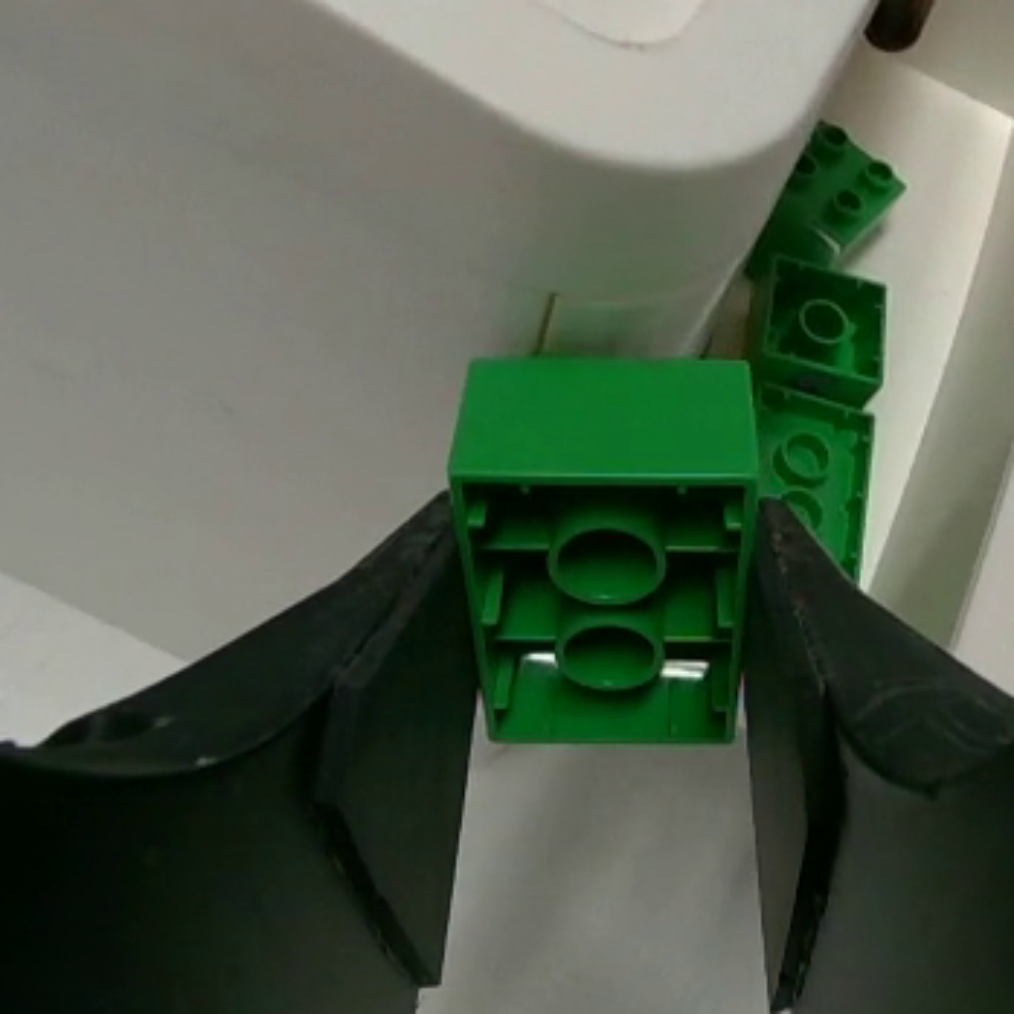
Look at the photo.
### How wide is the green lego near (602, 472), for grasping purposes? Tell me briefly.
31 millimetres or so.

### For the green lego near (602, 472) and the small green brick near (814, 440), whose distance to the camera is larger? Tell me briefly.
Probably the small green brick.

